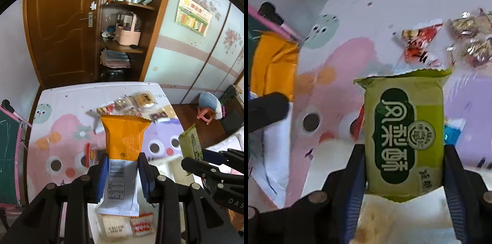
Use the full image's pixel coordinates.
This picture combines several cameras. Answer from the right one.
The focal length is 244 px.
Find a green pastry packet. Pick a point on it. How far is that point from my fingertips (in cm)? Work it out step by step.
Where the fingertips would meet: at (405, 154), depth ≈ 12.9 cm
Green pastry packet: at (403, 127), depth ≈ 11.0 cm
Ahead = object depth − fingertip depth = 11.0 − 12.9 = -1.9 cm
Right of the fingertips ≈ -0.1 cm
Down from the fingertips ≈ -1.8 cm
Distance = √(ahead² + right² + down²) = √((-1.9)² + (-0.1)² + (-1.8)²) = 2.6 cm
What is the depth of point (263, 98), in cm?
13.1
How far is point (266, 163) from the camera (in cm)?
14.5
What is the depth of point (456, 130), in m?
0.355
